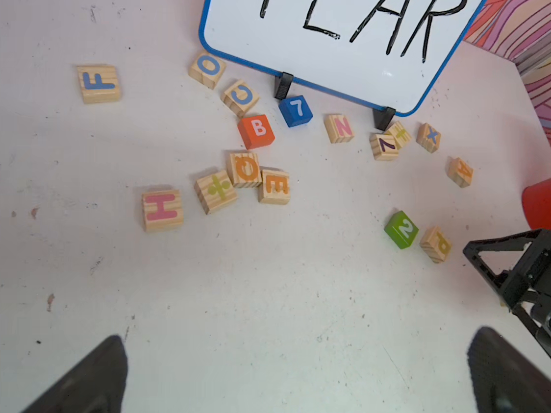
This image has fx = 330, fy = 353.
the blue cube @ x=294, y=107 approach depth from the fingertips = 31 centimeters
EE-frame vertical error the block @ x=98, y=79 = up: 2 centimeters
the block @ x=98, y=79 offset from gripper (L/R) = left: 16 centimeters
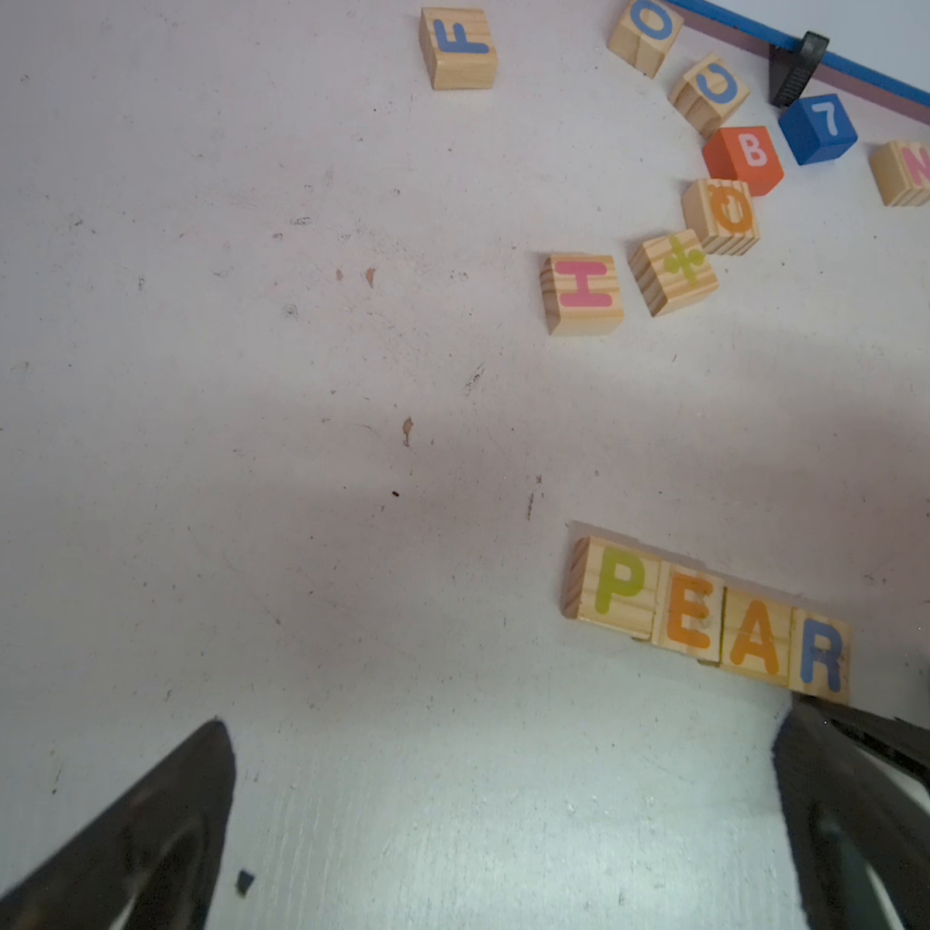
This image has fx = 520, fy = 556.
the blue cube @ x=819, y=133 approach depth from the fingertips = 26 centimeters
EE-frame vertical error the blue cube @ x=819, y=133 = up: 11 centimeters
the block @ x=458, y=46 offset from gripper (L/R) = left: 1 centimeter
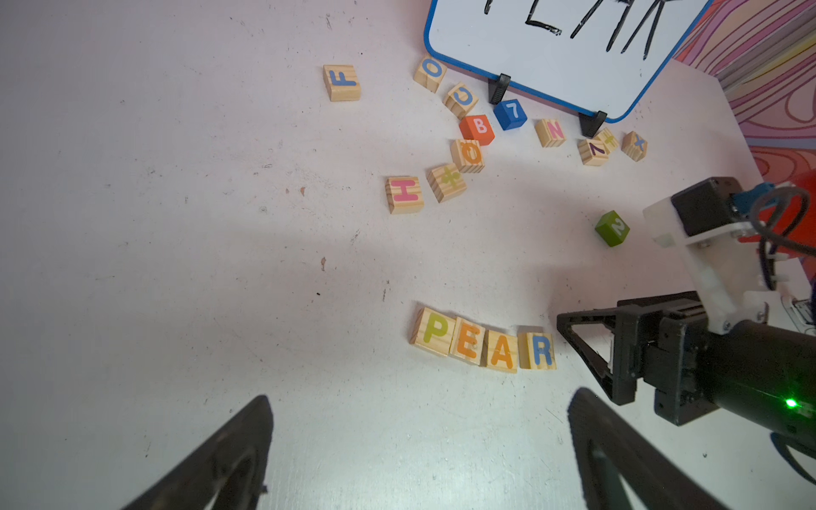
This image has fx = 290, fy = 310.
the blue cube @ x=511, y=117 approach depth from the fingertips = 31 centimeters
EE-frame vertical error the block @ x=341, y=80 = up: 10 centimeters
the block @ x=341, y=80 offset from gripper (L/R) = left: 6 centimeters
